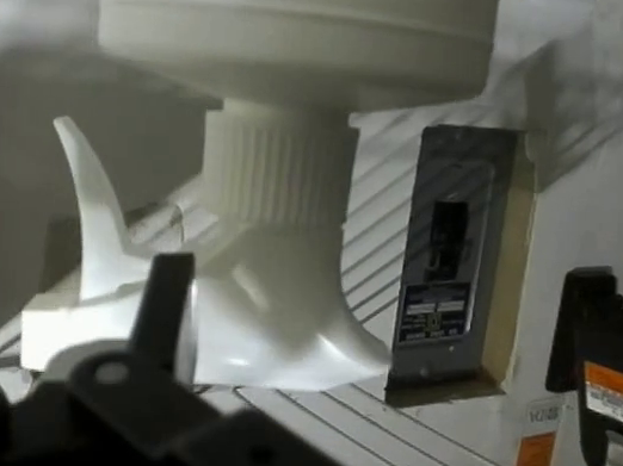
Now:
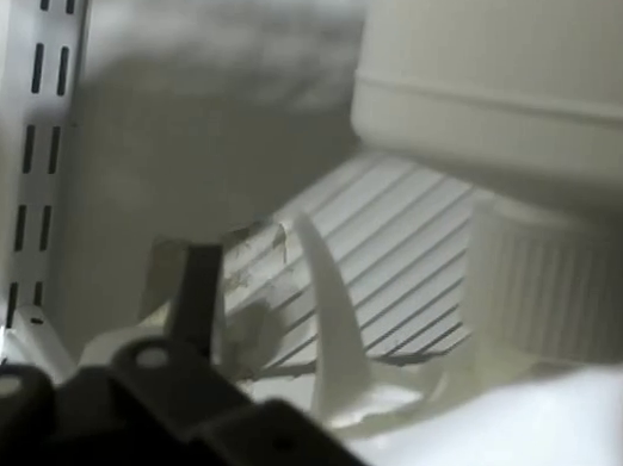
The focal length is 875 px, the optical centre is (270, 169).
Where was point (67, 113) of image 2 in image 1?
out of view
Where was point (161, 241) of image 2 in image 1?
[59, 219]
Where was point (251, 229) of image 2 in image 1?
[146, 209]
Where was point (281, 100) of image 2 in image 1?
[171, 88]
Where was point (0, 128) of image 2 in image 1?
out of view
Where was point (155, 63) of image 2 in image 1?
[46, 52]
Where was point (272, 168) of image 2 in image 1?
[166, 152]
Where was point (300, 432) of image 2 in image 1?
on the gripper
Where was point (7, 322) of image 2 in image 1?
out of view
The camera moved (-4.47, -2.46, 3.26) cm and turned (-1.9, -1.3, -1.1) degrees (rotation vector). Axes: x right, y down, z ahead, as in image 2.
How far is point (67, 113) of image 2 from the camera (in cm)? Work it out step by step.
In image 1: out of view, so can't triangulate
Depth by eye ≈ 33.9 cm
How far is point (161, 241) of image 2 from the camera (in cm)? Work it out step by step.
In image 1: (59, 219)
Lens distortion: small
With the camera's turn undone = (59, 219) rotated by (1.9, 1.3, 1.1) degrees = (80, 186)
Shift in x = 80 - 161 = -81 px
Pixels from centre = 80 - 270 = -190 px
Depth = (focal length · move right - pixels from centre · move ahead) / shift = (875 · (-4.47) - (-190) · 3.26) / (-81) = (-3911.25 - (-619.4)) / (-81) = -3291.85 / (-81) = 40.6 cm
